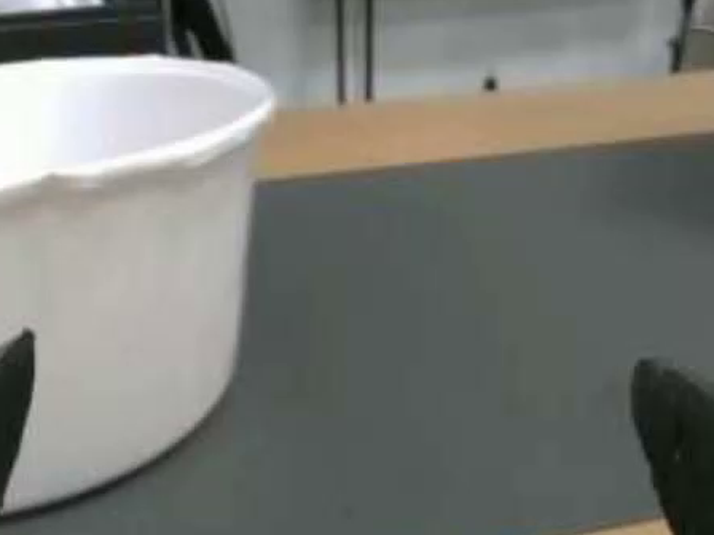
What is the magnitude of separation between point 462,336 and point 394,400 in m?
0.059

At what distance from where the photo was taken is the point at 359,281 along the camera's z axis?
42.5 cm

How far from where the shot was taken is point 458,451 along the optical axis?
294 millimetres

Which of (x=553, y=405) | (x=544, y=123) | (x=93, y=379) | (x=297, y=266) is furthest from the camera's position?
(x=544, y=123)

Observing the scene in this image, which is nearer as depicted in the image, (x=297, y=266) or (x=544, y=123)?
(x=297, y=266)

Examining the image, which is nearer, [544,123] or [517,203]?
[517,203]

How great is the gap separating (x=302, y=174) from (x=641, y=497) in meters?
0.376

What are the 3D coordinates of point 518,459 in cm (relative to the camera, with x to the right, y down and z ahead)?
(5.9, 5.3, 29.0)

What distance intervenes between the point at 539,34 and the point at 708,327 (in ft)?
10.215

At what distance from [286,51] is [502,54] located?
896mm

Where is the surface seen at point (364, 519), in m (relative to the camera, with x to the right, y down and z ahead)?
(0.002, 0.064, 0.260)

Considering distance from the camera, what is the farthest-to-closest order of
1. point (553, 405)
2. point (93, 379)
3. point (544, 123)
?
point (544, 123) → point (553, 405) → point (93, 379)

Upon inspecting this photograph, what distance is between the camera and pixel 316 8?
10.031 feet

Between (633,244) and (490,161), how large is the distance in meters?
0.171

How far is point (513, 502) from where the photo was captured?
26.9 centimetres

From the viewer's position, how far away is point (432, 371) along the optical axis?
342 millimetres

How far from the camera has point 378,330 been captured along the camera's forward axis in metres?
0.378

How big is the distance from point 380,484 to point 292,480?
3.2 cm

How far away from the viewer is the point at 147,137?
38.4 centimetres

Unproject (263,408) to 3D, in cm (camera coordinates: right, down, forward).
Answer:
(-3.9, 4.4, 31.7)

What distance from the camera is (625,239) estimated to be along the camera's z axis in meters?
0.466

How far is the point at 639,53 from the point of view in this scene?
3.498m

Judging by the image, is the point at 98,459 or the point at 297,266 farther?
the point at 297,266
